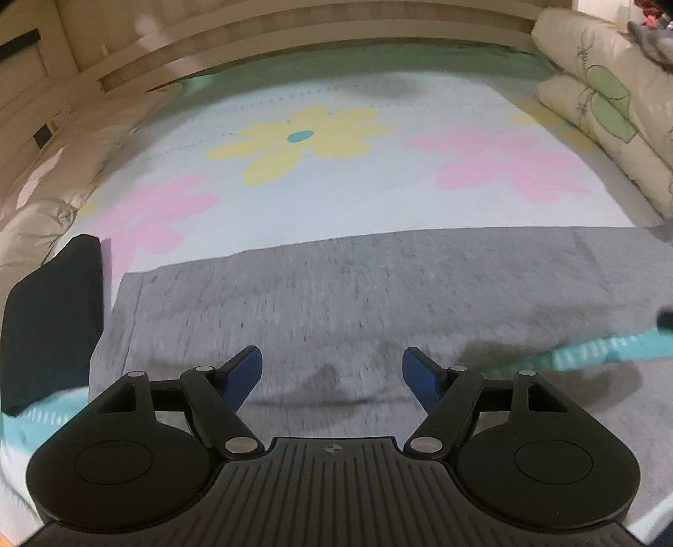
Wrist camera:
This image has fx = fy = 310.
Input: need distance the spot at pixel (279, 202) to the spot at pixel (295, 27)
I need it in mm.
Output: 867 millimetres.
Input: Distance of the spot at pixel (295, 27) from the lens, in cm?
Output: 81.0 centimetres.
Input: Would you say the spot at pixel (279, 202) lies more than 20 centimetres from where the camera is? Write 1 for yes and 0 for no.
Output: 1
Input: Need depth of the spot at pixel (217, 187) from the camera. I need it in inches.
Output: 19.1 inches.
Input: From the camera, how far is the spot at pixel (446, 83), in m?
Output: 0.657 metres.
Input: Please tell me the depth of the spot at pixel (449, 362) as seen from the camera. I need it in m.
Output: 0.257 metres.
